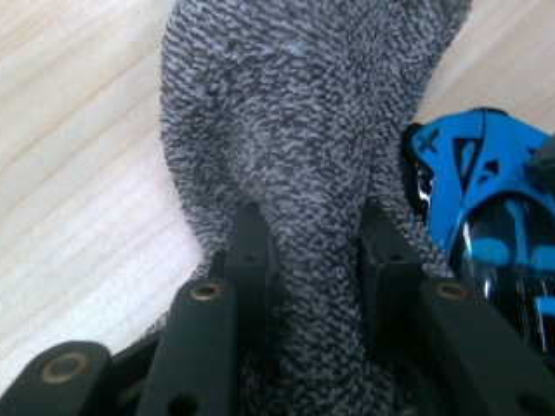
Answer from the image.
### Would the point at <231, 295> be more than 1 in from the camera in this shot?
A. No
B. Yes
B

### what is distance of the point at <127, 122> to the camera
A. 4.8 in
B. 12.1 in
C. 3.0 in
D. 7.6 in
A

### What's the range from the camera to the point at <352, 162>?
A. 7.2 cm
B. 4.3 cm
A

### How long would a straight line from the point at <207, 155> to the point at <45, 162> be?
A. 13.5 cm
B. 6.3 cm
B

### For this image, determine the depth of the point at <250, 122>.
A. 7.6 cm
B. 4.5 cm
A

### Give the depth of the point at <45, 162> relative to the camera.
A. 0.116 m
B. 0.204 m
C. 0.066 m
A

